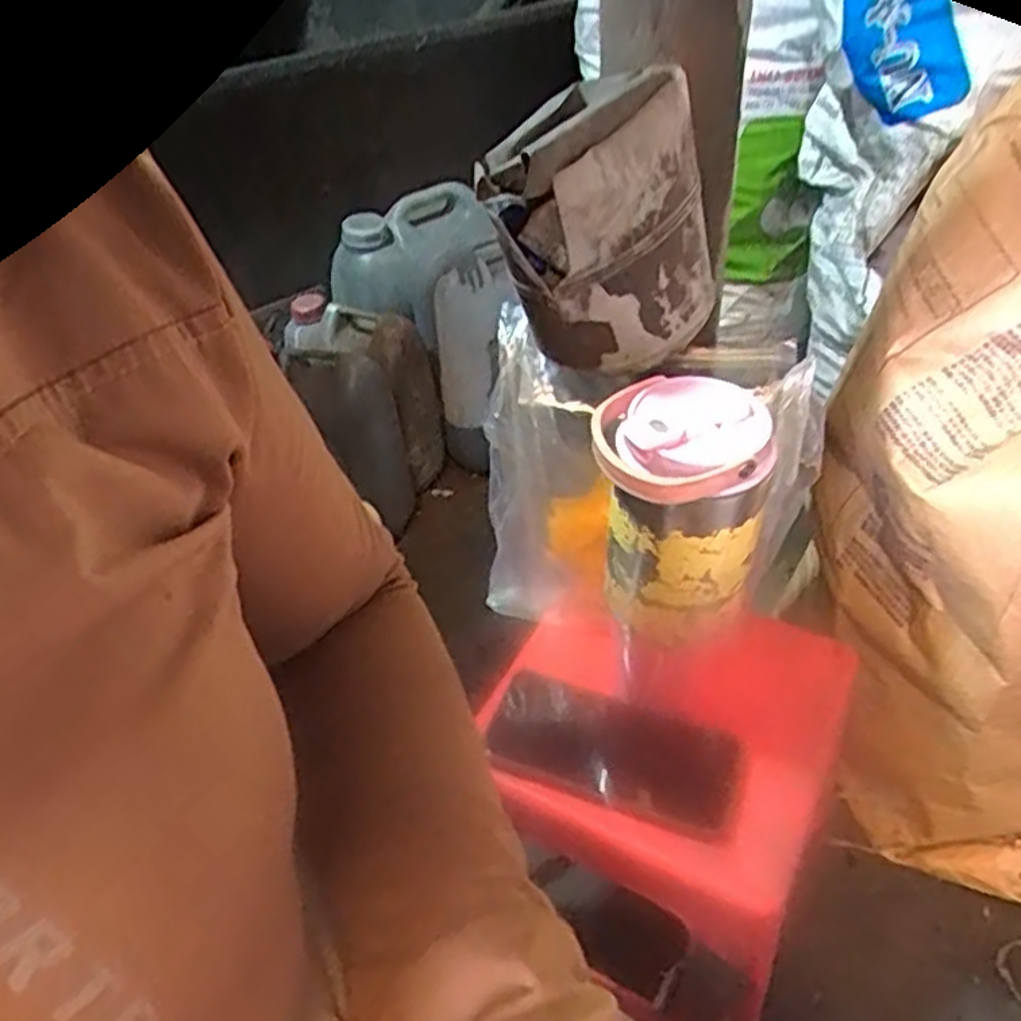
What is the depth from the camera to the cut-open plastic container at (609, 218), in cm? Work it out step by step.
Edge pixels: (607, 77), (607, 374)
Real size across the view ≈ 16.0 cm
Size in the image = 374 − 77 = 297 px
Focal length ≈ 860 px
Distance = focal length × real size ÷ size in the image = 860 × 16.0 ÷ 297 = 46.3 cm
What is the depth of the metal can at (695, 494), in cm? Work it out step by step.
Edge pixels: (683, 376), (683, 641)
Real size across the view ≈ 15.2 cm
Size in the image = 641 − 376 = 265 px
Distance = focal length × real size ÷ size in the image = 860 × 15.2 ÷ 265 = 49.3 cm
